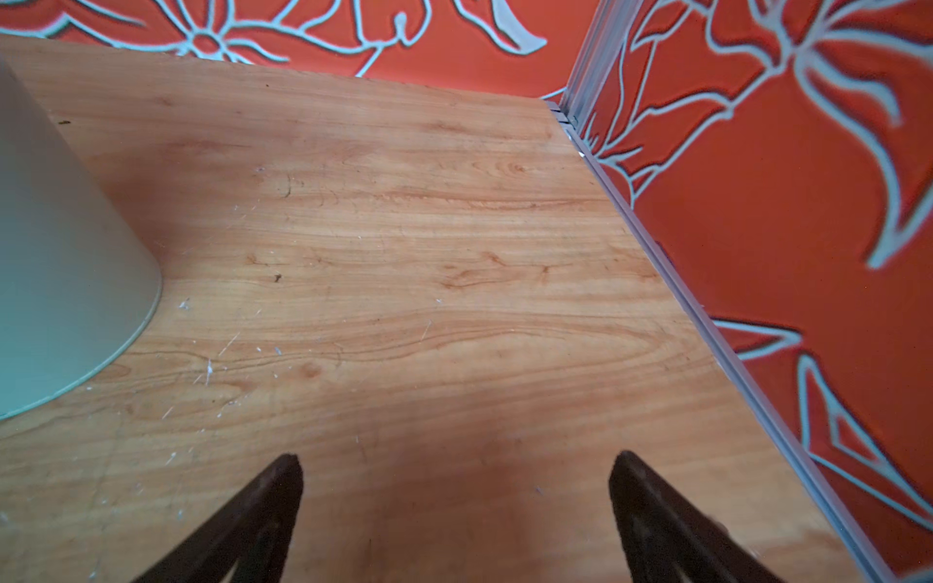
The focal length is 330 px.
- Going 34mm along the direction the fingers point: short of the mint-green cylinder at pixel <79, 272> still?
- yep
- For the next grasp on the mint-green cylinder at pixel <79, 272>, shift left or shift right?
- left
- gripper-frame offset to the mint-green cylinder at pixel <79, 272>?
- left: 156mm; up: 32mm; forward: 58mm
